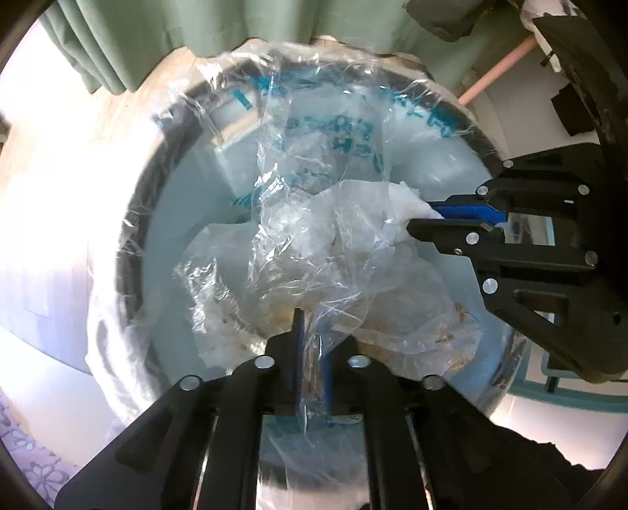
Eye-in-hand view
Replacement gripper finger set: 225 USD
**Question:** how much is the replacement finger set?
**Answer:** 225 USD

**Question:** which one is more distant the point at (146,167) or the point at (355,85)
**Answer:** Checking the point at (146,167) against the point at (355,85), the farther from the camera turns out to be the point at (355,85).

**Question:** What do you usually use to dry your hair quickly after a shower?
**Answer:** A hair dryer

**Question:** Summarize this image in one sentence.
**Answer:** Black gripper jaws are over a round bin lined with a clear plastic bag that has some crumpled plastic and white material inside.

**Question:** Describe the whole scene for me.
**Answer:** The camera looks down into a round bin with a clear liner bag that has teal printing on it. Black gripper fingers come in from the bottom and another black gripper with a blue part reaches in from the right, next to crumpled plastic and something white. A green curtain hangs at the top, and bright light washes out the left side.

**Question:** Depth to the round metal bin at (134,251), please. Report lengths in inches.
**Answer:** The camera sees the round metal bin at (134,251) at a depth of 3.1 inches.

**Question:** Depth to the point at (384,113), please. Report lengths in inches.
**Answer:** The distance from the camera to the point at (384,113) is 5.5 inches.

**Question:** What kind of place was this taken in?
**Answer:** It looks like an indoor room with a light wood-look floor and a green curtain.

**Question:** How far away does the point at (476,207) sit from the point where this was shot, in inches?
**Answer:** From the viewpoint of this photo, the point at (476,207) is 4.2 inches away.

